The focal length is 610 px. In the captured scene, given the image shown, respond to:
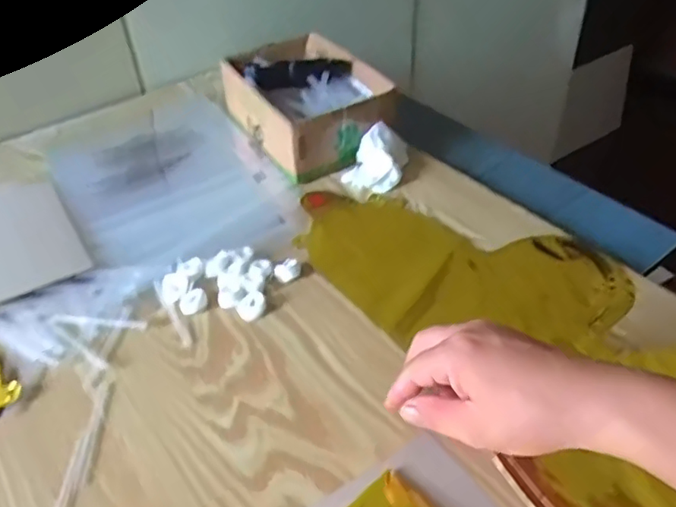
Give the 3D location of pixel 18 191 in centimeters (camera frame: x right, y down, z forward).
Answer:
(-33.1, -6.4, 63.3)

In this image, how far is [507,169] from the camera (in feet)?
2.20

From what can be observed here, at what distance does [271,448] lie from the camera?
40.4 cm

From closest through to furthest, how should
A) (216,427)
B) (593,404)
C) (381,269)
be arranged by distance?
1. (593,404)
2. (216,427)
3. (381,269)

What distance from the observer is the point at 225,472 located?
39.3 centimetres

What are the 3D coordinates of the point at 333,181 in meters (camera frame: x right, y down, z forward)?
(-0.004, -0.075, 0.630)

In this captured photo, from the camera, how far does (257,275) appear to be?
1.687 ft

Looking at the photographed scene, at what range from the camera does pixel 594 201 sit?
0.61 metres

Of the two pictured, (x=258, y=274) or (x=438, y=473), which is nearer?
(x=438, y=473)

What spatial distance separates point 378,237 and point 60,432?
29.6 cm

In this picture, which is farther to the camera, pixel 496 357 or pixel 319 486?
pixel 319 486

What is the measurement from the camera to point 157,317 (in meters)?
0.50

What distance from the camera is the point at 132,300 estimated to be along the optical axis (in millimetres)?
511

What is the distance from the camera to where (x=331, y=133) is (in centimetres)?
60.2

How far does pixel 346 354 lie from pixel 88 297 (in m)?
0.23

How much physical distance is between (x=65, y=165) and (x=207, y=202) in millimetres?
179

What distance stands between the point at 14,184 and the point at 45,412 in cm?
31.4

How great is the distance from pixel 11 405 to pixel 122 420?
3.39 inches

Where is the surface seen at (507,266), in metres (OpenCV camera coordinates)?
(0.143, 0.011, 0.516)

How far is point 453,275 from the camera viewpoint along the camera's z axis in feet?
1.70

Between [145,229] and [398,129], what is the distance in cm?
28.4

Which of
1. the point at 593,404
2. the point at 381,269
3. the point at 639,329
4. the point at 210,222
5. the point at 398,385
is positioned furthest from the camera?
the point at 210,222
